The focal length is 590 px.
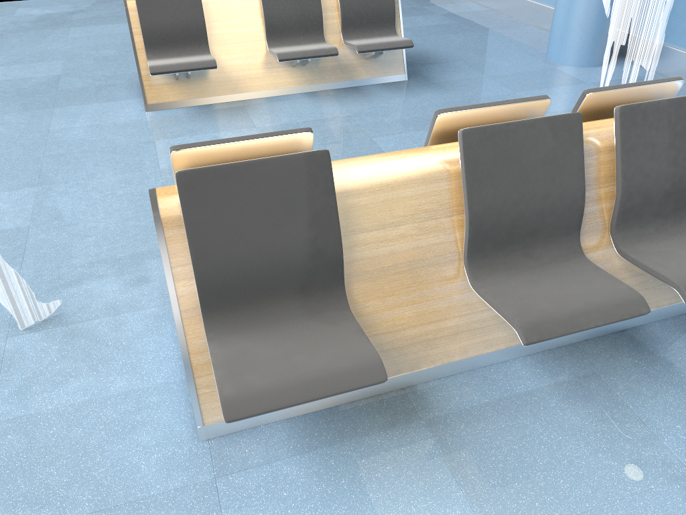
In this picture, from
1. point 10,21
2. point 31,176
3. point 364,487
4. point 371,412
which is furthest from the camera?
point 10,21

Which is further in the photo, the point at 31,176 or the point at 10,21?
the point at 10,21

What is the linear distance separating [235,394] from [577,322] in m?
1.13

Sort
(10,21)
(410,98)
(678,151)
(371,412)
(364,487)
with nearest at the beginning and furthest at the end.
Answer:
(364,487) → (371,412) → (678,151) → (410,98) → (10,21)

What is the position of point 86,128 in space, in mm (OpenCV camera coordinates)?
(-1934, -973, 4485)

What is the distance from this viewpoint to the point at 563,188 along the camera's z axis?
7.21 ft

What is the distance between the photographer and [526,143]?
6.96 ft

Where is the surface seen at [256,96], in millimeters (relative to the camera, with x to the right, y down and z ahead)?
(-722, -1352, 4985)

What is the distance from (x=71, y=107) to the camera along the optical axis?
4865 millimetres

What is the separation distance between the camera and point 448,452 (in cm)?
201

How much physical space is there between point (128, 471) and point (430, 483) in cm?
99

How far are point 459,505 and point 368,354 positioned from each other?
55 cm

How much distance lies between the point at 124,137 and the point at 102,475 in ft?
9.71

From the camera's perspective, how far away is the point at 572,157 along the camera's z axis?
2183mm

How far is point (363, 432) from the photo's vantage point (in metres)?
2.09

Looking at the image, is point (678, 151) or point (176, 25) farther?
point (176, 25)

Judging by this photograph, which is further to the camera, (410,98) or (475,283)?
(410,98)

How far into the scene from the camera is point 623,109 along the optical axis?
2.21m

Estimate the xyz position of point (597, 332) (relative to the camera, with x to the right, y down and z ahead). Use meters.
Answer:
(1.06, 0.31, 2.48)

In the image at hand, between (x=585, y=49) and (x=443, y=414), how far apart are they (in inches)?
181

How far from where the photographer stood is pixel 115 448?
6.71 feet

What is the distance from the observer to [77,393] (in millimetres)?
2254

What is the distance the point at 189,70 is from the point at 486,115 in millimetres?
2872
